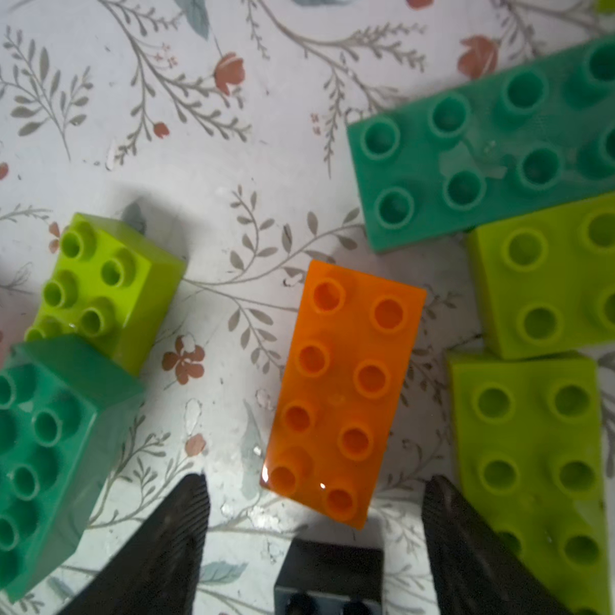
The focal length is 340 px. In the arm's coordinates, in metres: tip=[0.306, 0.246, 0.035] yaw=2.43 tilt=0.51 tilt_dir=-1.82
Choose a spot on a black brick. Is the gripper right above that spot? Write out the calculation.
Black brick: pixel (331, 577)
Spot straight below the gripper: (317, 497)
Gap right in the picture ≈ 0.003 m
Gap up in the picture ≈ -0.026 m
Picture right, in the arm's axes = (cos(yaw), sin(yaw)) = (cos(2.43), sin(2.43)) = (-0.757, 0.653)
Picture up, in the arm's axes = (-sin(yaw), cos(yaw)) = (-0.653, -0.757)
Move = gap right × picture right + gap up × picture up = 0.003 × (-0.757, 0.653) + (-0.026) × (-0.653, -0.757) = (0.015, 0.022) m
Target = tip + move = (0.306, 0.246) + (0.015, 0.022) = (0.321, 0.268) m
Distance to move = √(0.015² + 0.022²) = 0.027 m
Lined up (within 0.02 m)? 0.027 ≥ 0.02, so no
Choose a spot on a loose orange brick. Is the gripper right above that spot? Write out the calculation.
Loose orange brick: pixel (346, 394)
Spot straight below the gripper: (317, 497)
Gap right in the picture ≈ 0.008 m
Gap up in the picture ≈ 0.028 m
Picture right, in the arm's axes = (cos(yaw), sin(yaw)) = (cos(2.43), sin(2.43)) = (-0.757, 0.653)
Picture up, in the arm's axes = (-sin(yaw), cos(yaw)) = (-0.653, -0.757)
Move = gap right × picture right + gap up × picture up = 0.008 × (-0.757, 0.653) + 0.028 × (-0.653, -0.757) = (-0.024, -0.016) m
Target = tip + move = (0.306, 0.246) + (-0.024, -0.016) = (0.282, 0.230) m
Distance to move = √((-0.024)² + (-0.016)²) = 0.029 m
Lined up (within 0.02 m)? 0.029 ≥ 0.02, so no
